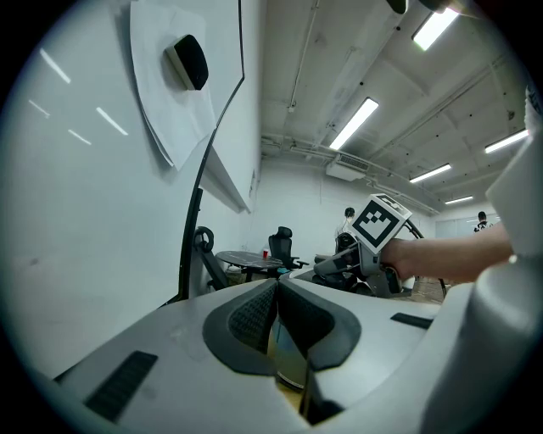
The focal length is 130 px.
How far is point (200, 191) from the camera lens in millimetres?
346

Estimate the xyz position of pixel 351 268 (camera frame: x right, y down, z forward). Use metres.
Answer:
(0.133, 0.088, 0.193)

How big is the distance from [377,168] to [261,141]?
325.8cm

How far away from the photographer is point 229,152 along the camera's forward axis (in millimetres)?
911

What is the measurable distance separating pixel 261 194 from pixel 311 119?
6.524 ft

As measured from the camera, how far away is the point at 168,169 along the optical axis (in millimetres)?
205

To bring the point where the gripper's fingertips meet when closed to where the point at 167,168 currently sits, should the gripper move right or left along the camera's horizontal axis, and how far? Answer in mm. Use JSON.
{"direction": "left", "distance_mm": 219}

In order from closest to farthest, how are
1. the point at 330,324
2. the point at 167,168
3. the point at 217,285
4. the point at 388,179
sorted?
the point at 330,324 < the point at 167,168 < the point at 217,285 < the point at 388,179

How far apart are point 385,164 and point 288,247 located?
3998mm

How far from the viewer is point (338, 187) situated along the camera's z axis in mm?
3386

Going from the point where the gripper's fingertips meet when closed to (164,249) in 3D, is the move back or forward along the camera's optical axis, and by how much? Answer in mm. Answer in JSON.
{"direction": "forward", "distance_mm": 117}

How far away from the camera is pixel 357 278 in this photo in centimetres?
20.8

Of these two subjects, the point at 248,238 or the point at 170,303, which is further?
the point at 248,238

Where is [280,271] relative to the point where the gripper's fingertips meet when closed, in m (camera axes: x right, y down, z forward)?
(0.088, 0.796, 1.802)

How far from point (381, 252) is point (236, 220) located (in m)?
2.19

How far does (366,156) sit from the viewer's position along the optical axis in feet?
9.46

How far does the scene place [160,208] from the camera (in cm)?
20.6

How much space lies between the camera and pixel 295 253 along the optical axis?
3030mm

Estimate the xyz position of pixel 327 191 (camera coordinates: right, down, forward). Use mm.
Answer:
(1470, -699, 3335)

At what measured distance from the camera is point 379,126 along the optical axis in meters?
1.86

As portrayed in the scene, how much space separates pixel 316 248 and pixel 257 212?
5.641ft

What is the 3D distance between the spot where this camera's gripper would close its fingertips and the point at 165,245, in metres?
0.28

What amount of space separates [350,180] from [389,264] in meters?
3.90

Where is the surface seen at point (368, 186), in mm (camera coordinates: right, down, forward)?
(3014, -978, 3513)

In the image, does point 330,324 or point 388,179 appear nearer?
point 330,324

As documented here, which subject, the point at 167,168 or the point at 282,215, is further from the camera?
the point at 282,215

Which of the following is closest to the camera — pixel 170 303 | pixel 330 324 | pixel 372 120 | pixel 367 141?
pixel 330 324
